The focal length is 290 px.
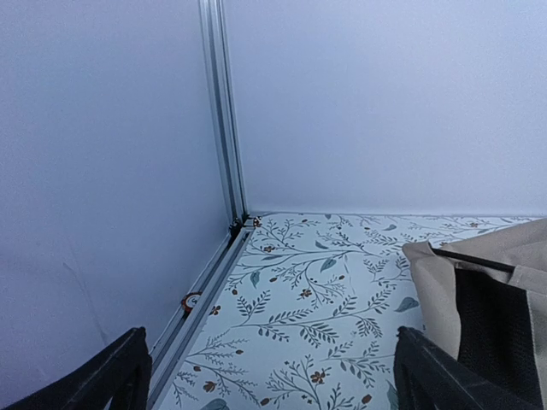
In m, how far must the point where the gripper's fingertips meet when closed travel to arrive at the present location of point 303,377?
0.17

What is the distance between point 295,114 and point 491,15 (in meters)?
0.39

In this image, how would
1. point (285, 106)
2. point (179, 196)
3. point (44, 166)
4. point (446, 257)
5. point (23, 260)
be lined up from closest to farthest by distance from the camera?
point (23, 260) < point (44, 166) < point (446, 257) < point (179, 196) < point (285, 106)

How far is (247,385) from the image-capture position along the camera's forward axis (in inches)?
8.71

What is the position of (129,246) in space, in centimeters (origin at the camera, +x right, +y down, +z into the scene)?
(-15.1, 4.8, 28.5)

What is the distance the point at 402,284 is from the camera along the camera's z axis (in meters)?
0.32

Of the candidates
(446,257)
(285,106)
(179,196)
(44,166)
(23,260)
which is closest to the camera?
(23,260)

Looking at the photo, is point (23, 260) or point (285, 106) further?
point (285, 106)

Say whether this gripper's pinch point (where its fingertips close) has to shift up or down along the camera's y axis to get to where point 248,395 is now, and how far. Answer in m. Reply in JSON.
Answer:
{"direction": "down", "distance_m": 0.115}

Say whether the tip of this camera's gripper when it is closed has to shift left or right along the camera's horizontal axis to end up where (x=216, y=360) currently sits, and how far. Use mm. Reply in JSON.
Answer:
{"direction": "left", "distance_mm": 52}

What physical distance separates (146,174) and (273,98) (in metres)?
0.25

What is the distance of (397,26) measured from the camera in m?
0.37

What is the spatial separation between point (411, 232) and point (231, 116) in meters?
0.35

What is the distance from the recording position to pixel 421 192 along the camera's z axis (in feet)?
1.51

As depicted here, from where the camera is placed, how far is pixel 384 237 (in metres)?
0.41

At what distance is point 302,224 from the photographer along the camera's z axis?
1.545ft

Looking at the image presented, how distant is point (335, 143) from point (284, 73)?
14.3cm

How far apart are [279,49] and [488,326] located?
45.9 centimetres

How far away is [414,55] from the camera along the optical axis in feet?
1.24

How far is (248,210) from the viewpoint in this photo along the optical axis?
0.56 metres

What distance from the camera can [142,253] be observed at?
1.003 feet

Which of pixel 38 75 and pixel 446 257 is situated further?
pixel 446 257

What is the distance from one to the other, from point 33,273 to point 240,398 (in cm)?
19.7

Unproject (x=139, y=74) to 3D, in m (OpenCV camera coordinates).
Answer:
(-0.148, -0.143, 0.286)

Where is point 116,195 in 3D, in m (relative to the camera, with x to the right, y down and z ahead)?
(-0.155, -0.006, 0.266)

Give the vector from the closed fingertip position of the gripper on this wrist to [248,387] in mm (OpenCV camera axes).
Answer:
(-20, 111, 126)

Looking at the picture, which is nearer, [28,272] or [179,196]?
[28,272]
